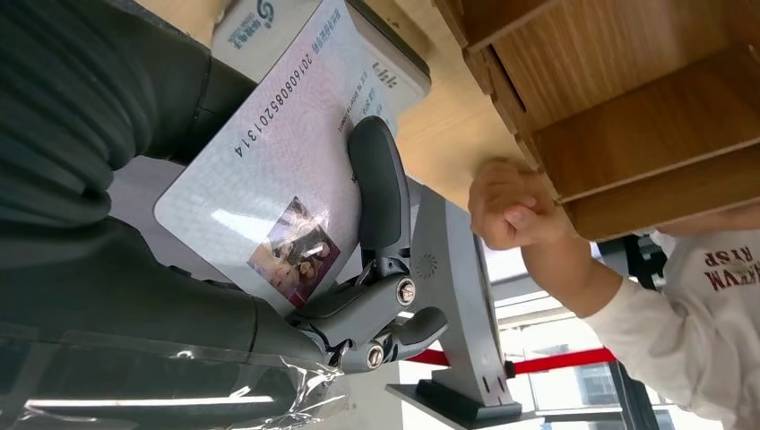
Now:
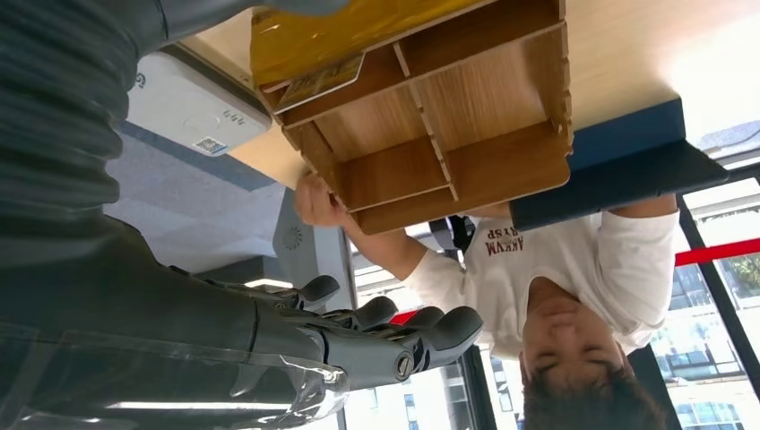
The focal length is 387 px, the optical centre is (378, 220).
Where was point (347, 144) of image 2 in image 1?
[550, 96]
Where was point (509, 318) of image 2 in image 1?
[755, 385]
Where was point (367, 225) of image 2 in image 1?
[587, 224]
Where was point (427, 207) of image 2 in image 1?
[706, 186]
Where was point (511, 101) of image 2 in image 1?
out of view
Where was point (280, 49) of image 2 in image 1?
out of view
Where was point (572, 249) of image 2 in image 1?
out of view
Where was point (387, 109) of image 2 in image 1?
[635, 18]
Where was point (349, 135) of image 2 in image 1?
[558, 79]
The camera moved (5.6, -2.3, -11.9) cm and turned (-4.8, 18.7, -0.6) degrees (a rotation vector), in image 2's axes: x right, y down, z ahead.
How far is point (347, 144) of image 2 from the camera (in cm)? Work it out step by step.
Same point in image 1: (550, 96)
Lens distortion: small
Without the rotation = (550, 96) rotated by (4.8, -18.7, 0.6) degrees = (418, 72)
Parallax in y = 72 - 144 = -72 px
Pixels from centre = 72 - 220 = -148 px
Depth = (focal length · move down - pixels from centre · move ahead) / parallax = (387 · (-2.3) - (-148) · (-11.9)) / (-72) = (-890.1 - 1761.2) / (-72) = -2651.3 / (-72) = 36.8 cm
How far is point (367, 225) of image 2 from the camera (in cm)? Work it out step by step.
Same point in image 1: (587, 224)
Lens distortion: small
Without the rotation = (587, 224) rotated by (4.8, -18.7, 0.6) degrees = (444, 194)
Parallax in x = 444 - 367 = 77 px
Pixels from centre = 444 - 378 = 66 px
Depth = (focal length · move right - pixels from centre · move ahead) / parallax = (387 · 5.6 - 66 · (-11.9)) / 77 = (2167.2 - (-785.4)) / 77 = 2952.6 / 77 = 38.3 cm
